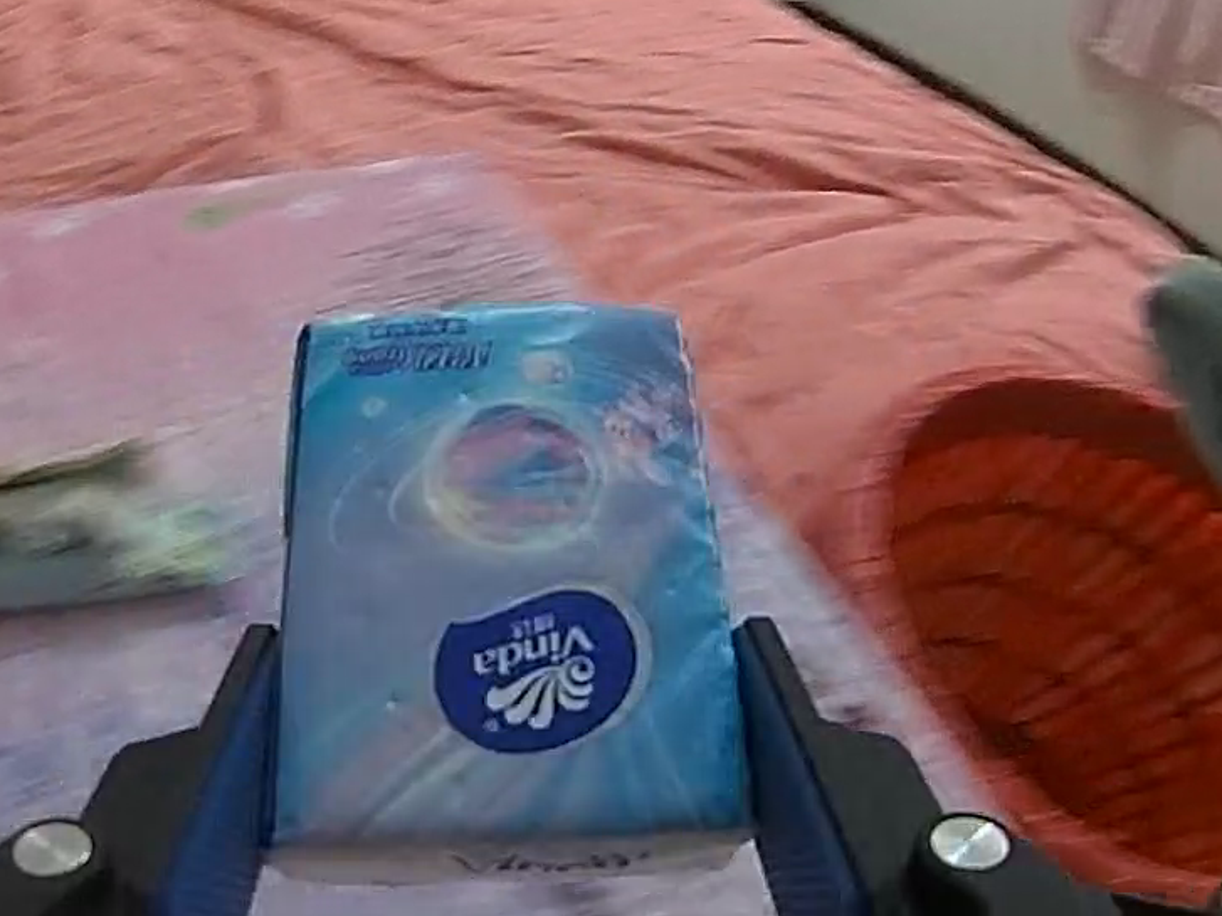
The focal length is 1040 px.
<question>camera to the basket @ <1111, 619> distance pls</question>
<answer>0.457m from the camera.</answer>
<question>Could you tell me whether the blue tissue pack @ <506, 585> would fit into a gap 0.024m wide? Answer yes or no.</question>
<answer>no</answer>
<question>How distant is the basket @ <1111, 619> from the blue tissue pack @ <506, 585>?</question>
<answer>0.474m or so.</answer>
